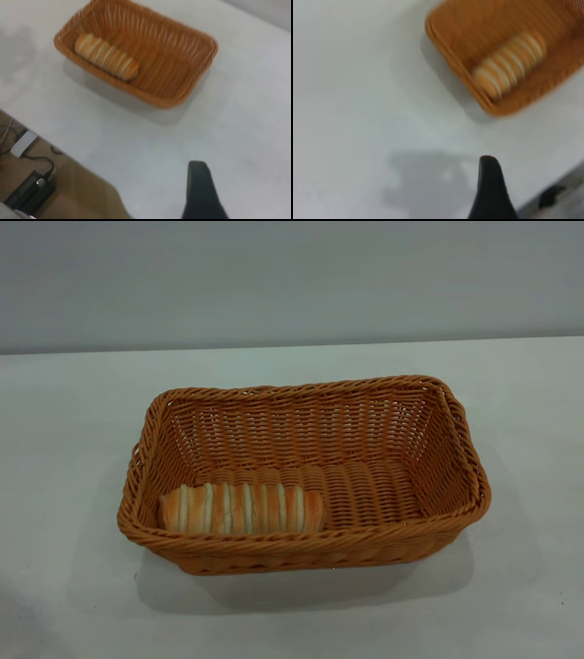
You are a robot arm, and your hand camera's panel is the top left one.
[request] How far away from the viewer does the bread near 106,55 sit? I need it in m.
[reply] 0.571 m
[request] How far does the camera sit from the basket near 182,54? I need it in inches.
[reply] 24.6 in
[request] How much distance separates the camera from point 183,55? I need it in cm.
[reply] 62.4 cm
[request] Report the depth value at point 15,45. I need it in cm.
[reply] 65.6 cm
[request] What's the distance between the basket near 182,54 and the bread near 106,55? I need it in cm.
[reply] 17.1 cm
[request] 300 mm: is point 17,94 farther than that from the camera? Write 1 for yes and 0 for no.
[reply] 1
